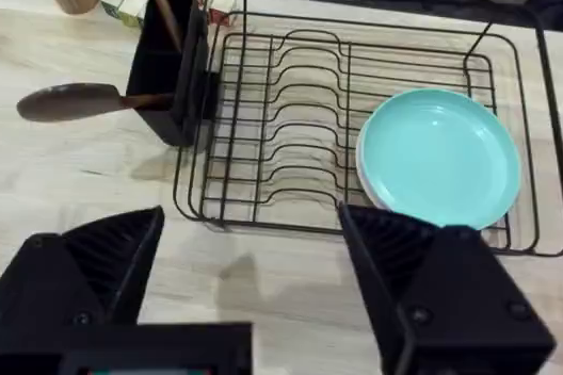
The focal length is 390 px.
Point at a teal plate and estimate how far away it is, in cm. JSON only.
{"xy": [438, 160], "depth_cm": 45.8}
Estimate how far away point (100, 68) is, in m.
0.552
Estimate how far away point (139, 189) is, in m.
0.495
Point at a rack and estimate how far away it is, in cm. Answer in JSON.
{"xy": [306, 70], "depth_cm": 54.9}
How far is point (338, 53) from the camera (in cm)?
55.8
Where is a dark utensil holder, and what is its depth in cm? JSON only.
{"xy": [169, 70], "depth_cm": 45.5}
